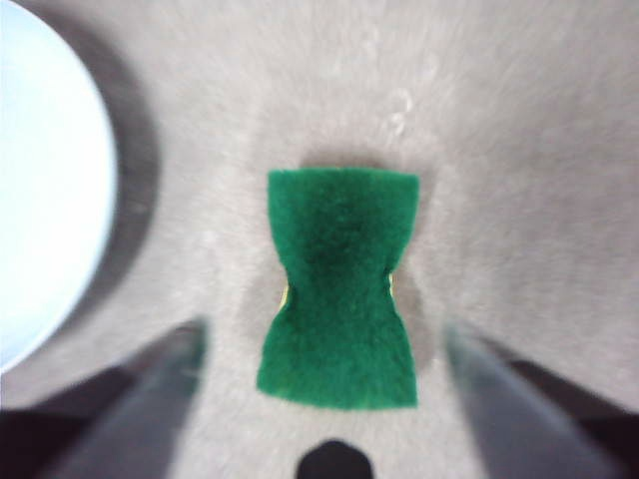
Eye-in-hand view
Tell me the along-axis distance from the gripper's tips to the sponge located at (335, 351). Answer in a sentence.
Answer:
The axial distance from the jaws to the sponge located at (335, 351) is 3.9 cm.
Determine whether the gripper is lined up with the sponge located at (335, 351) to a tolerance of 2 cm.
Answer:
nope
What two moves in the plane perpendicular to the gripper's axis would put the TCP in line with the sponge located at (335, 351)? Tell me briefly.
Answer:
You'd move 0.4 cm right and 3.7 cm down.
